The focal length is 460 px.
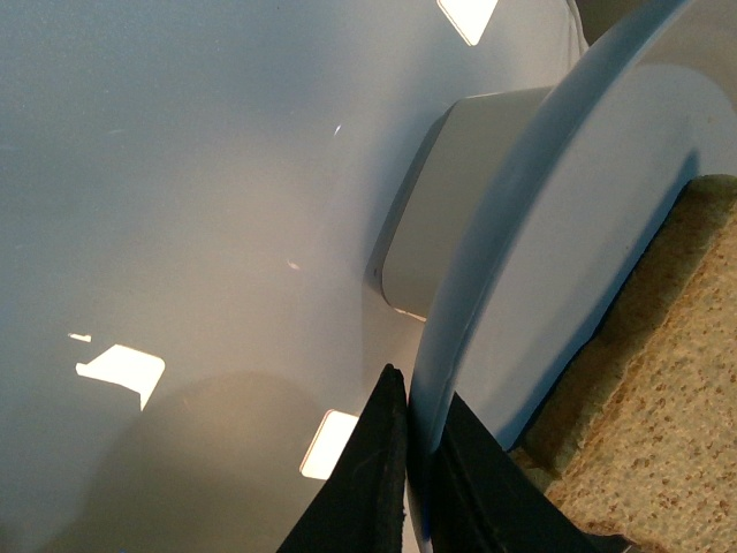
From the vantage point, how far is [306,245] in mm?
420

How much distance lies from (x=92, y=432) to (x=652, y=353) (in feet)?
1.178

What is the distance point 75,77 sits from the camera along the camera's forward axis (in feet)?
0.967

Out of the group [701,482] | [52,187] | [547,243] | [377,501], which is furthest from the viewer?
[52,187]

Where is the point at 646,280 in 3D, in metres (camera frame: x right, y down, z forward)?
(0.084, -0.001, 0.138)

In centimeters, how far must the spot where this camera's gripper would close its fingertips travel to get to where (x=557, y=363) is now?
6.0

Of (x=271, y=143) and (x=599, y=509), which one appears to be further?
(x=271, y=143)

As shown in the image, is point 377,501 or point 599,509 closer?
point 377,501

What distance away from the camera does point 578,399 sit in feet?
0.439

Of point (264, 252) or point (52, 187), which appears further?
point (264, 252)

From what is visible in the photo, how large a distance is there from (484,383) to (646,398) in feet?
0.166

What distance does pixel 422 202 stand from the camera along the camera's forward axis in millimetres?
443

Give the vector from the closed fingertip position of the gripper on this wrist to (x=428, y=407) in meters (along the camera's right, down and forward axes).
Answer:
(0.002, 0.000, -0.021)

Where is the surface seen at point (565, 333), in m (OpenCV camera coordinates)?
(0.058, 0.015, 0.135)

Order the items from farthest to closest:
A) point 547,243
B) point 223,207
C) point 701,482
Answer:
point 223,207, point 701,482, point 547,243

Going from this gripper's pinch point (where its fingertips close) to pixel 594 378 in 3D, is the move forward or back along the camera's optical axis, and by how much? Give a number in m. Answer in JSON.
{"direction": "forward", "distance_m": 0.032}

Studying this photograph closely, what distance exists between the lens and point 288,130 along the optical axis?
394 mm

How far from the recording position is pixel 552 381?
140mm

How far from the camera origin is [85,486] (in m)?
0.335

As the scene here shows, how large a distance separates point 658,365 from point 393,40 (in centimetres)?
41.1

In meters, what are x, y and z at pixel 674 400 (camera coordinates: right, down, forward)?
(0.091, 0.035, 0.136)

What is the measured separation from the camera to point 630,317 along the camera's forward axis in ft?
0.446

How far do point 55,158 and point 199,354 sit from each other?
173 millimetres

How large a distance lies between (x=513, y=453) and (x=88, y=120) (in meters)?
0.325

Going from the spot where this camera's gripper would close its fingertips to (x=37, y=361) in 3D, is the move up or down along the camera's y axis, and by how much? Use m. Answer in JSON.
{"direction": "down", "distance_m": 0.031}

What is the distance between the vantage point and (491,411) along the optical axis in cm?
12.9

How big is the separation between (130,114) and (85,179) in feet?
0.179
